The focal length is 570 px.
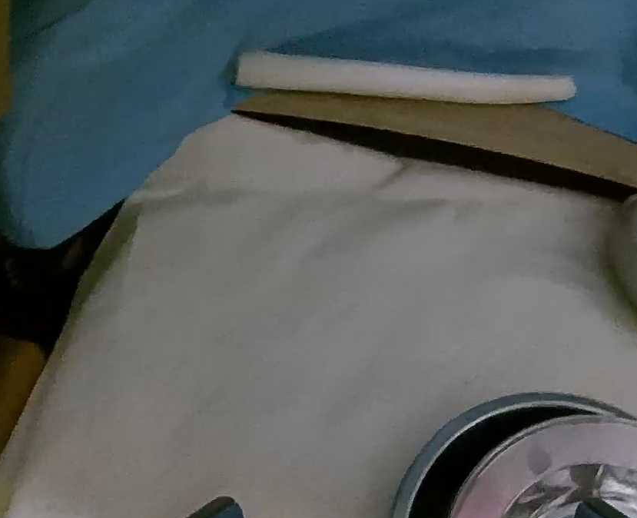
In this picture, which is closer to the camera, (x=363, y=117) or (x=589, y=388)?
(x=589, y=388)

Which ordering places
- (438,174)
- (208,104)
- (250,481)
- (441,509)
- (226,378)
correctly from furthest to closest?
(438,174) > (208,104) > (226,378) > (250,481) > (441,509)

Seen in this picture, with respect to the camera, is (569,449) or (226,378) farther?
(226,378)

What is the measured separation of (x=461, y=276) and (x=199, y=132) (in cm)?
16.9

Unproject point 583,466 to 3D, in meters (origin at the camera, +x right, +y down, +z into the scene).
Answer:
(0.095, 0.073, 0.184)

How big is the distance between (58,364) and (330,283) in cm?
14.2

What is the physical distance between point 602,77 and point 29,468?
1.377 ft

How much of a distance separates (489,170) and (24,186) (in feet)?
0.962

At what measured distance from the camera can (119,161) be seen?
0.241 meters

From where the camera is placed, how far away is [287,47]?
31.6 centimetres

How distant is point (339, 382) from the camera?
0.837ft

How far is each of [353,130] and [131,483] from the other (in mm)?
246

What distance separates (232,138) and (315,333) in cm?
12.7

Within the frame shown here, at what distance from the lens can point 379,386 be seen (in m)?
0.257

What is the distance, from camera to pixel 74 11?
161 mm

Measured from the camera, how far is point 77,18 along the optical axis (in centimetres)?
16.6

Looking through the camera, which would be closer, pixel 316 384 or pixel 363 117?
pixel 316 384

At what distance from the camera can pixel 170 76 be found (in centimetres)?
25.9

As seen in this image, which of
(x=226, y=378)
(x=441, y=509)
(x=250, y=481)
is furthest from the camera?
(x=226, y=378)

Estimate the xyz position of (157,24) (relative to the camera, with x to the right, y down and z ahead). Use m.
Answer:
(-0.069, -0.100, 0.224)

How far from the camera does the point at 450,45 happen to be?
0.351m

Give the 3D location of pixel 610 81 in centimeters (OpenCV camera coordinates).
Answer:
(20.4, -13.9, 37.3)

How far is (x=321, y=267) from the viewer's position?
311 mm
